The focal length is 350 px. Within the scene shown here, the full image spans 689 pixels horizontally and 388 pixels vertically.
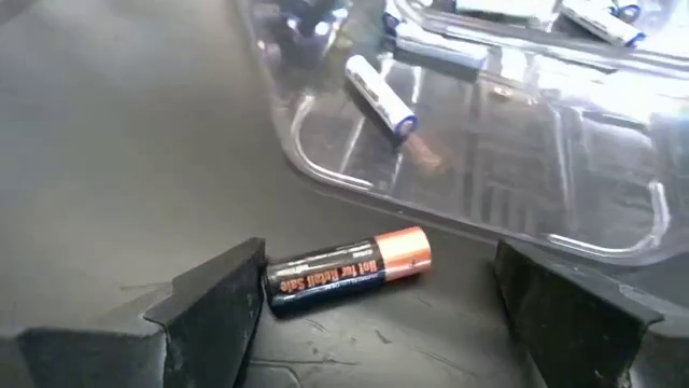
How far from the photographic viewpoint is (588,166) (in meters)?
0.13

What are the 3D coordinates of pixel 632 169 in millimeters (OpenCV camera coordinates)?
(108, -10, 130)

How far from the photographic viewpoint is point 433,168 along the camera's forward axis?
5.02 inches

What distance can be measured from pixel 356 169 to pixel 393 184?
14 millimetres

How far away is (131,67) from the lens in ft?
0.50

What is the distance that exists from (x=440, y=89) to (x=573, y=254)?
0.08m

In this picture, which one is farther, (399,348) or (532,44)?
(532,44)

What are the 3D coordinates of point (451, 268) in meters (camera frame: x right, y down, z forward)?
(0.033, 0.023, 0.107)

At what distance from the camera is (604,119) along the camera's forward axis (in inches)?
5.65

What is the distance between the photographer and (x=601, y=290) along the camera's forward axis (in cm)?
7.1

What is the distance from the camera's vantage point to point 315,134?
0.14 metres

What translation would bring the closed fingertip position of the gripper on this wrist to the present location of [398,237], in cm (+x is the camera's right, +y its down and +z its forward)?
(0.5, -0.6, -0.6)

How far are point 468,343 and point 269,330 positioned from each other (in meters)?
0.06

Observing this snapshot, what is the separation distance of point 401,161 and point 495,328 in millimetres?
63

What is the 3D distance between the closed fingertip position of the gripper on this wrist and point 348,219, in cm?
1.5

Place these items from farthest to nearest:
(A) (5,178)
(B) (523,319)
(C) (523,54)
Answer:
(C) (523,54)
(A) (5,178)
(B) (523,319)

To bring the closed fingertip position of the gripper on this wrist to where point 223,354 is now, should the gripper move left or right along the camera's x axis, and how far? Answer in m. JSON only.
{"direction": "left", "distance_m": 0.038}

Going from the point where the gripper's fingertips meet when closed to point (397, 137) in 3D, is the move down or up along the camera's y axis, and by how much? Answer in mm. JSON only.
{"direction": "up", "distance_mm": 41}

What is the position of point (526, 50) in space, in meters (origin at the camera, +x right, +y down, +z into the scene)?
(0.088, -0.070, 0.167)

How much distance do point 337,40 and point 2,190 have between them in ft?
0.47

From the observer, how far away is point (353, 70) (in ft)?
0.48

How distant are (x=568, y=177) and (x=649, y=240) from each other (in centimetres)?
3.1

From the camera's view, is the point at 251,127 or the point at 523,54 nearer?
the point at 251,127

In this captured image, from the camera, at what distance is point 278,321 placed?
9.7 centimetres

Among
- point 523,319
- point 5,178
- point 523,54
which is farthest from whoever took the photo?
point 523,54

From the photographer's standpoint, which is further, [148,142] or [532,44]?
[532,44]

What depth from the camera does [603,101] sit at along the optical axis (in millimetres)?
150
